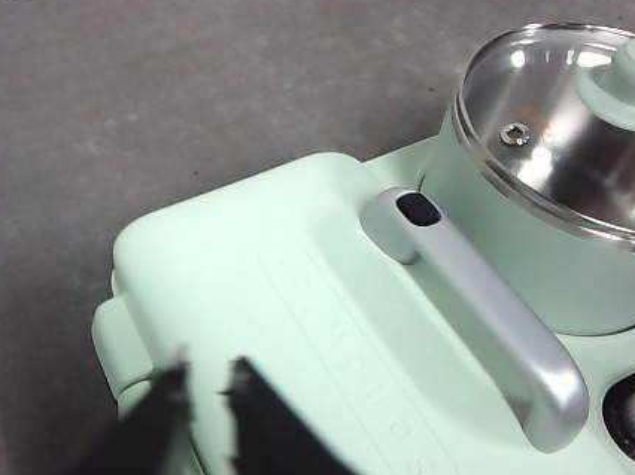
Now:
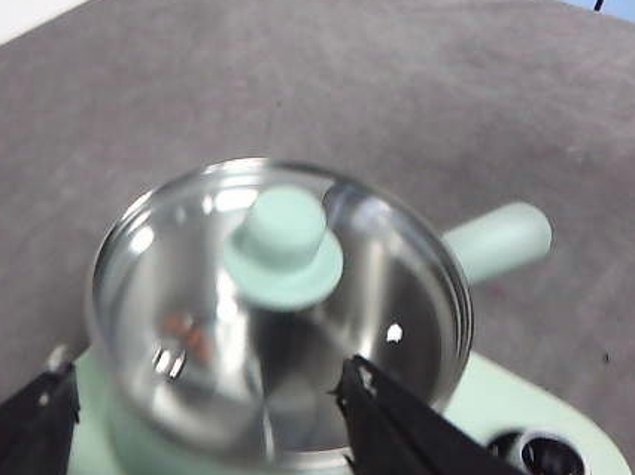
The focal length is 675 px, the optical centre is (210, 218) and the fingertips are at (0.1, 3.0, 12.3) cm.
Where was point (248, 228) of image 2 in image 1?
[614, 62]
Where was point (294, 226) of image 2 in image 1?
out of view
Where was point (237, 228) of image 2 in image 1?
[597, 66]
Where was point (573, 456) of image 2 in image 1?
out of view
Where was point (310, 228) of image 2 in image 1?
out of view
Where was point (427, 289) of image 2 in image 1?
out of view
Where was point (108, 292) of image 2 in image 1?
[477, 79]
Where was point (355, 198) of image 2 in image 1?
out of view
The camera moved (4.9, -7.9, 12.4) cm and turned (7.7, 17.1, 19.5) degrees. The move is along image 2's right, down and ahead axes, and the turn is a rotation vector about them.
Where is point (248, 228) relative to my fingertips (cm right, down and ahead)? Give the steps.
In image 1: (614, 62)
Lens distortion: small
Without the rotation = (614, 62) rotated by (-7.7, -17.1, -19.5) degrees = (323, 88)
Disparity in y = 88 - 228 = -140 px
Pixels from centre = 88 - 218 = -130 px
Depth = (focal length * move down - pixels from centre * move ahead) / disparity = (675 * (-7.9) - (-130) * 12.4) / (-140) = (-5332.5 - (-1612)) / (-140) = -3720.5 / (-140) = 26.6 cm
Right of the camera = (x - centre x) * depth / focal length = (248 - 210) * 26.6 / 675 = 1.5 cm
Down from the camera = (y - centre y) * depth / focal length = (228 - 218) * 26.6 / 675 = 0.4 cm
From the fingertips = (right, down, depth) - fingertips = (1.5, 0.4, 26.6) - (0.1, 3.0, 12.3) = (1.4, -2.6, 14.3) cm
If I closed now, would that point be between the fingertips? no
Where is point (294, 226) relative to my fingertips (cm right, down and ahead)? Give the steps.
In image 1: out of view, so can't triangulate
Depth by eye ≈ 25.7 cm
Right of the camera = (x - centre x) * depth / focal length = (294 - 210) * 25.7 / 675 = 3.2 cm
Down from the camera = (y - centre y) * depth / focal length = (226 - 218) * 25.7 / 675 = 0.3 cm
From the fingertips = (right, down, depth) - fingertips = (3.2, 0.3, 25.7) - (0.1, 3.0, 12.3) = (3.1, -2.7, 13.4) cm
If I closed now, would that point be between the fingertips? no
